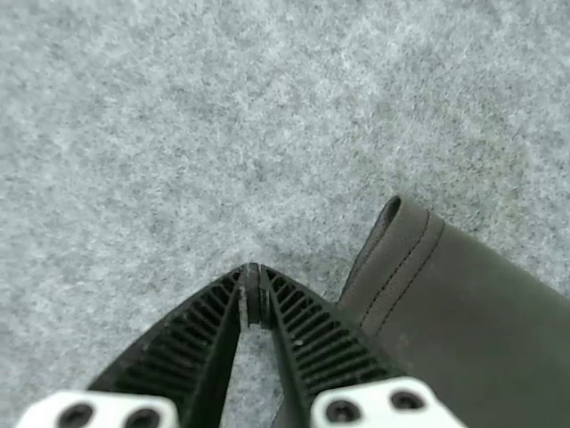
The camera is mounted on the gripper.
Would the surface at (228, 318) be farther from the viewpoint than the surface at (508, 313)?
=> No
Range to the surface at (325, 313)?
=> 0.10 m
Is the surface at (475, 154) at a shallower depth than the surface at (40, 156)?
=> No
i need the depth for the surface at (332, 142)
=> 0.14 m
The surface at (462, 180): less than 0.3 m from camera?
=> Yes
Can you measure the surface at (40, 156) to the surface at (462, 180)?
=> 0.15 m
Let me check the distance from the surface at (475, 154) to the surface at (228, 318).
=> 0.11 m
